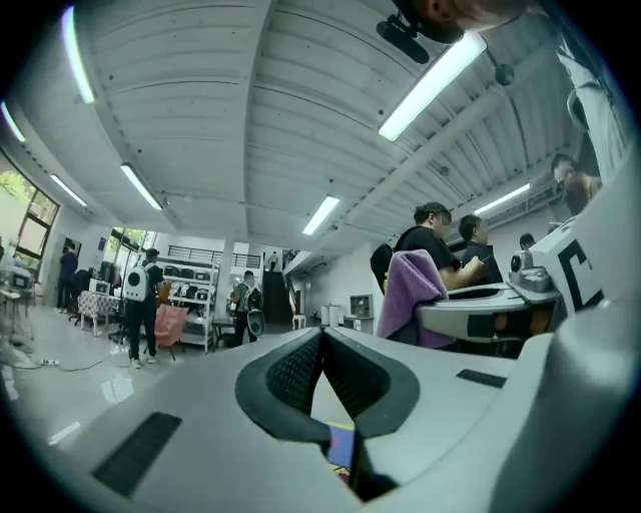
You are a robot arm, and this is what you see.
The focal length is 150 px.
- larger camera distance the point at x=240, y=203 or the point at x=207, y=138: The point at x=240, y=203
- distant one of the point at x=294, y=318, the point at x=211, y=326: The point at x=294, y=318
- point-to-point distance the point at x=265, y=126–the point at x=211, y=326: 4.19 meters
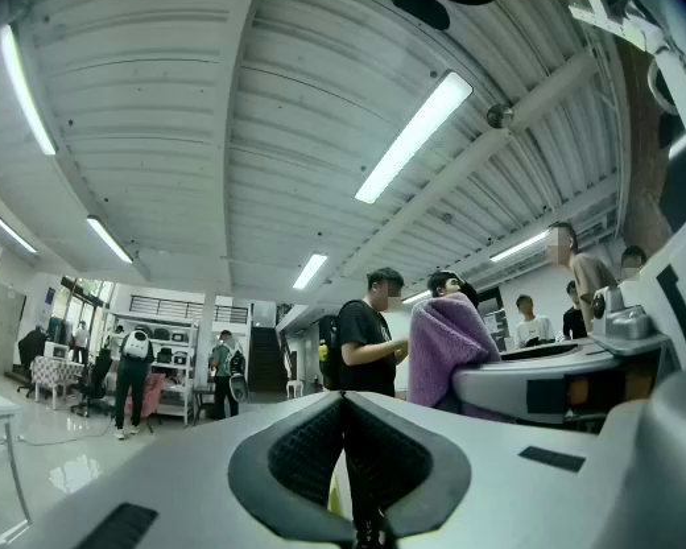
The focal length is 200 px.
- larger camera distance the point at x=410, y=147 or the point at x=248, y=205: The point at x=248, y=205
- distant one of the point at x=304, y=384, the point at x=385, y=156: The point at x=304, y=384
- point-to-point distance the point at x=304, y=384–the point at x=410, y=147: 6.23 meters
